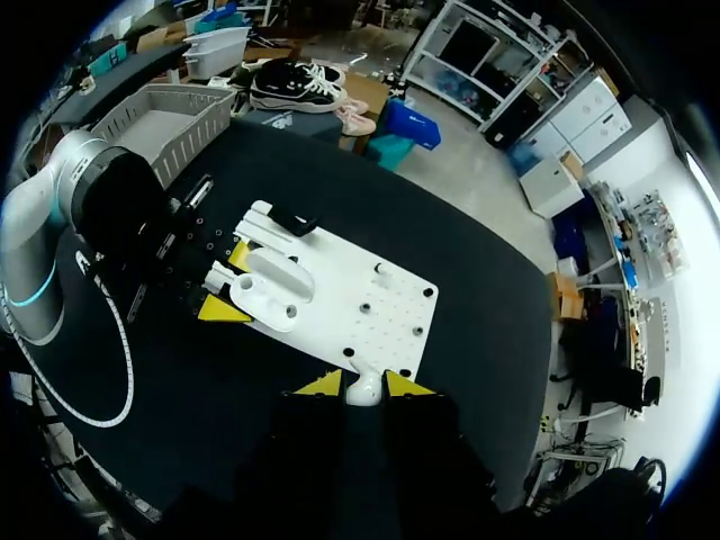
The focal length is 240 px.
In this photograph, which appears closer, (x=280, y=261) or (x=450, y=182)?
(x=280, y=261)

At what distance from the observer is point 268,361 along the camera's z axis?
0.832 ft

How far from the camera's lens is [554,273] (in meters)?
1.541

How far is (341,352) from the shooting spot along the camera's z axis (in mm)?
277

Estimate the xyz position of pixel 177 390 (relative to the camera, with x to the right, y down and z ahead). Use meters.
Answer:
(-0.231, 0.134, 0.201)

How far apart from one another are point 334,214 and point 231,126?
297mm

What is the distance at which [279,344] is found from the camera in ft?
0.864

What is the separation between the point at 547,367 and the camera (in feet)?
1.328

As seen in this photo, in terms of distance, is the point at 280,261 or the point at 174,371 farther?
the point at 174,371

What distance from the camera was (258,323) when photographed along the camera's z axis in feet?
0.846

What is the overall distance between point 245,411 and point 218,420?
0.131 ft

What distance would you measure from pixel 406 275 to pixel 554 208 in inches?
104.04

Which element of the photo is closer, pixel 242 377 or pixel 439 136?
pixel 242 377

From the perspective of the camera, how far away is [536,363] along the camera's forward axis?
1.289 ft

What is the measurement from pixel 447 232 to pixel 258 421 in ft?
1.367

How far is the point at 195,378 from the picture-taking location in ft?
0.707

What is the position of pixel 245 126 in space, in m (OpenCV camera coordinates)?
(-0.232, -0.304, 0.346)
